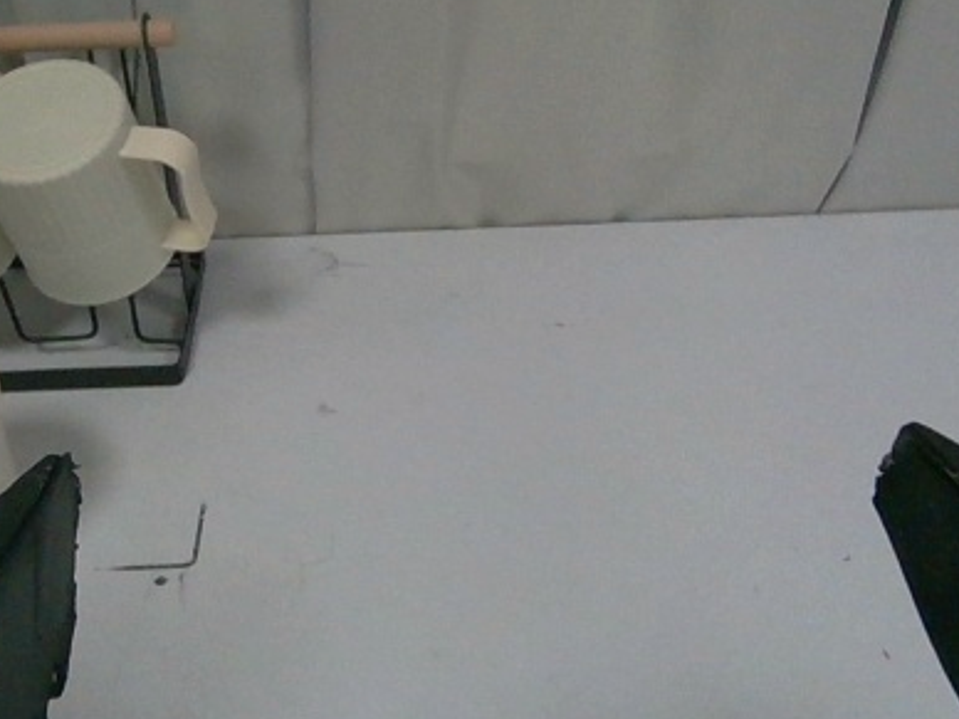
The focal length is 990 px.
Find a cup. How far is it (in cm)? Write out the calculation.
Location: (65, 166)
Edge pixels: (29, 64), (150, 280)
Size in the image = sqrt((150 - 29)**2 + (280 - 64)**2) = 248 px
Real size ~ 11.6 cm
Distance from the camera = focal length * real size / size in the image = 990 * 11.6 / 248 = 46.3 cm
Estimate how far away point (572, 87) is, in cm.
58.2
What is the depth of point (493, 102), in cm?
58.6
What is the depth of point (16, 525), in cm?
8.5
